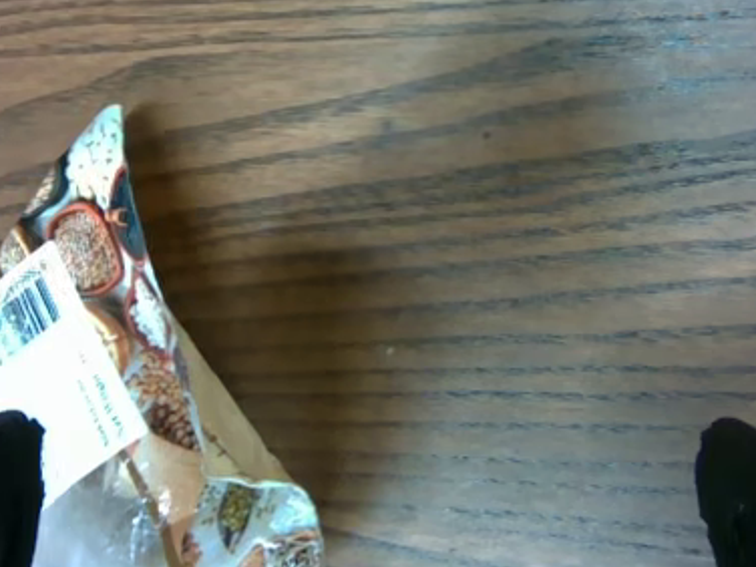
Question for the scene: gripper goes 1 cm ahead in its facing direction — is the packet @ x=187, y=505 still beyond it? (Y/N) Y
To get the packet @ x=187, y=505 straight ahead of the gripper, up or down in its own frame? down
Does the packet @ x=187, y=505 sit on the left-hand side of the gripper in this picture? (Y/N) Y
